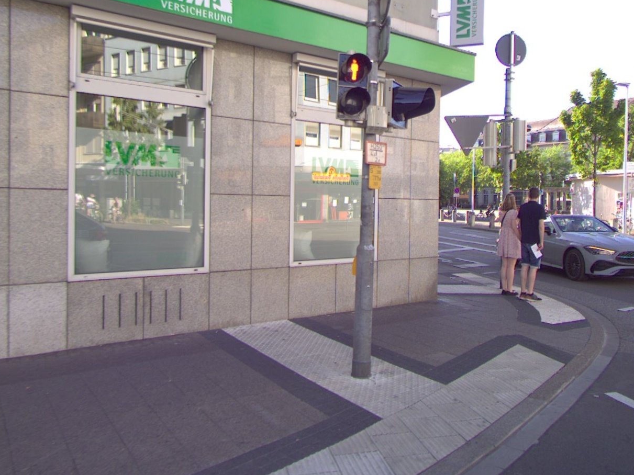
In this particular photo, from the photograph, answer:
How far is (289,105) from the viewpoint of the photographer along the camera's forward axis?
6422 millimetres

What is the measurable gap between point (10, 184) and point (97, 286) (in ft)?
4.03

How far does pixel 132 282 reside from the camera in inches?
216

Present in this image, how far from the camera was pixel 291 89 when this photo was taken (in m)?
6.44

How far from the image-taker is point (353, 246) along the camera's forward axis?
24.2ft

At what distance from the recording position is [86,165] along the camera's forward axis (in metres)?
5.21

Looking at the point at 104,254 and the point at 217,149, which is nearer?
the point at 104,254

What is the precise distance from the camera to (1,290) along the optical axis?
4814 millimetres

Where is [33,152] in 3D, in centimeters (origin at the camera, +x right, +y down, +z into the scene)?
(-267, -77, 488)

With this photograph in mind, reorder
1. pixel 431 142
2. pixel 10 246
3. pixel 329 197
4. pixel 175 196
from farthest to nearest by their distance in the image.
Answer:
pixel 431 142 → pixel 329 197 → pixel 175 196 → pixel 10 246

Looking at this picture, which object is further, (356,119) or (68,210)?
(68,210)

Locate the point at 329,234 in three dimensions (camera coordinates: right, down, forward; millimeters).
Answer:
(161, -46, 6832)

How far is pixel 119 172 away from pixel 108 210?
0.40 metres

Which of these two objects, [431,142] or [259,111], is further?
[431,142]

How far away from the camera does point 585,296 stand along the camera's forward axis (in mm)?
9021

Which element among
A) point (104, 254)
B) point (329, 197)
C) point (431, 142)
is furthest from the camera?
point (431, 142)

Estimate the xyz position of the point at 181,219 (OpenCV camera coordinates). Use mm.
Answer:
(-1500, -192, 5772)

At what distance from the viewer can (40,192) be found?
4939 millimetres

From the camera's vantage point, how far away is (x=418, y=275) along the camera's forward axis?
25.9ft

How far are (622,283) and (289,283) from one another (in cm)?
737

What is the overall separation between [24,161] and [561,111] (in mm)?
28744

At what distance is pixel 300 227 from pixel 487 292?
391cm

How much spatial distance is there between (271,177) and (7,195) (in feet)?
9.15
